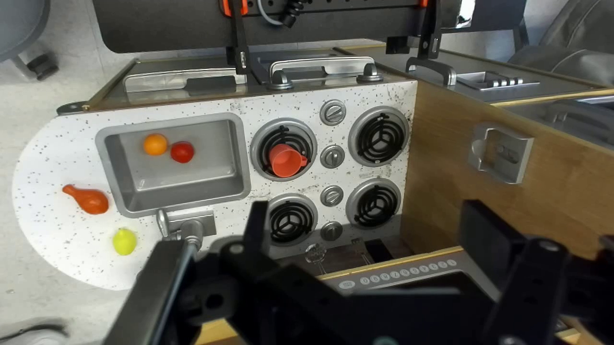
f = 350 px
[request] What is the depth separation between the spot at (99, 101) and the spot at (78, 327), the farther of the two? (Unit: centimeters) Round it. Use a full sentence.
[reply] The extra depth of the spot at (78, 327) over the spot at (99, 101) is 71 centimeters.
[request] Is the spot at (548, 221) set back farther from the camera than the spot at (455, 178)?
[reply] no
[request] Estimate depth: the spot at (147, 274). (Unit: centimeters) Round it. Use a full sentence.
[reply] The camera is separated from the spot at (147, 274) by 10 centimeters.
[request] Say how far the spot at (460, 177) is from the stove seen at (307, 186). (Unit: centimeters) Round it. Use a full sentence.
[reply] A straight line from the spot at (460, 177) to the stove seen at (307, 186) would be 29 centimeters long.
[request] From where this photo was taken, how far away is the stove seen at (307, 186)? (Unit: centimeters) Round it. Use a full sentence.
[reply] Looking through the camera, the stove seen at (307, 186) is about 72 centimeters away.
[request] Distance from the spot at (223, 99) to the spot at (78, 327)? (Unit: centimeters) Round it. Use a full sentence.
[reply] The actual distance between the spot at (78, 327) and the spot at (223, 99) is close to 126 centimeters.
